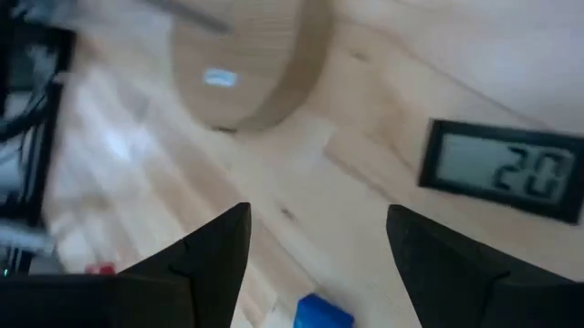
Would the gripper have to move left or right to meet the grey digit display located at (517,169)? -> Right
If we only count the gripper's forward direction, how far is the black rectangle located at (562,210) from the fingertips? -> 1.1 centimetres
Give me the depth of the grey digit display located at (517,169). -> 12.8 centimetres
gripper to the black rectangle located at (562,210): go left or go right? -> Right
